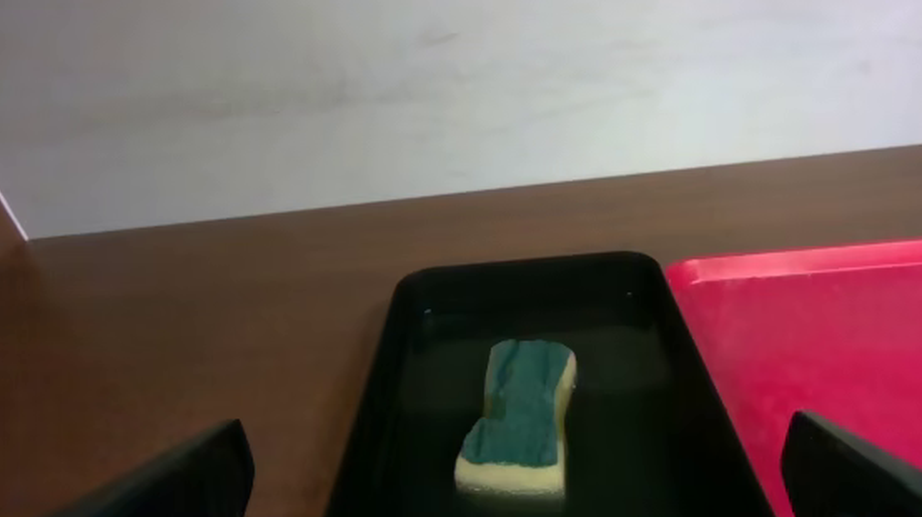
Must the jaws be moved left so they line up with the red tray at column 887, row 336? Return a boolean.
False
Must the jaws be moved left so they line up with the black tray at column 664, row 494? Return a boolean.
False
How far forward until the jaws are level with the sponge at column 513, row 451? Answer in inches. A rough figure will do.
5 in.
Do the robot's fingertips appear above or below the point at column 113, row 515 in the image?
Above.
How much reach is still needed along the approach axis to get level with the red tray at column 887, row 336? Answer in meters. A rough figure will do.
0.22 m.
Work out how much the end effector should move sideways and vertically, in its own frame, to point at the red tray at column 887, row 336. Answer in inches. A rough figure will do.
Right: 9 in, then down: 5 in.
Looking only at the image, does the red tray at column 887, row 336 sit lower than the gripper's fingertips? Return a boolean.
False.
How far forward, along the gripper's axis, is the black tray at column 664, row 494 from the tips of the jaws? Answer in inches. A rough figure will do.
5 in.
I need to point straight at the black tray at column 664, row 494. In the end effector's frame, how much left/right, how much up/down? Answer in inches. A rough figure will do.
Right: 3 in, then down: 6 in.
